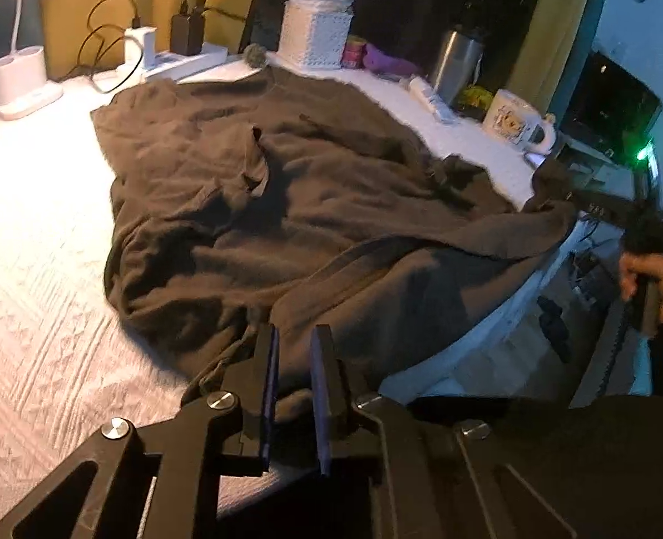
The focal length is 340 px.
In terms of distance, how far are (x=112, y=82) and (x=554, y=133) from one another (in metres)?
0.76

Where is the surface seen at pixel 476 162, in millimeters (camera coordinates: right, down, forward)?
(213, -149, 446)

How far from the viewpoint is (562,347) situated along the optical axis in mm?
1244

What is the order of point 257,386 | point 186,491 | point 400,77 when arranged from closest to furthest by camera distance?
point 186,491, point 257,386, point 400,77

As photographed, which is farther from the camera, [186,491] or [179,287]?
[179,287]

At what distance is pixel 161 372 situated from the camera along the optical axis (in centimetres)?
16.8

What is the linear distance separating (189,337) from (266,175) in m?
0.15

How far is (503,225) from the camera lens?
0.25 m

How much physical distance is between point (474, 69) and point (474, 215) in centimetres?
39.0

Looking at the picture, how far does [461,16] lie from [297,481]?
1.26m

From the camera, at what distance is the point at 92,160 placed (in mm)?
253

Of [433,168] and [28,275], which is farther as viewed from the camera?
[433,168]

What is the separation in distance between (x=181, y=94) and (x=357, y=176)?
0.25 meters

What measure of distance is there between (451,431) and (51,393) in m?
0.19

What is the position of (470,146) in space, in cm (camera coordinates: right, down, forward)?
(22.1, -18.5, 47.7)

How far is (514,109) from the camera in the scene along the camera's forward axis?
488mm

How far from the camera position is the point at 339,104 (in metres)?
0.43

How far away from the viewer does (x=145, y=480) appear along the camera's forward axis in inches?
2.38

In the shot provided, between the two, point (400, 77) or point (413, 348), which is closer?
point (413, 348)

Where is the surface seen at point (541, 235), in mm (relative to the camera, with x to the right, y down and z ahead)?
(190, -27, 264)

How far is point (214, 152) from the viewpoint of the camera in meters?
0.30

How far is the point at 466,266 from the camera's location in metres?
0.22

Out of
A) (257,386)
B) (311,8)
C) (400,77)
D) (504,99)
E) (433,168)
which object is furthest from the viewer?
(400,77)
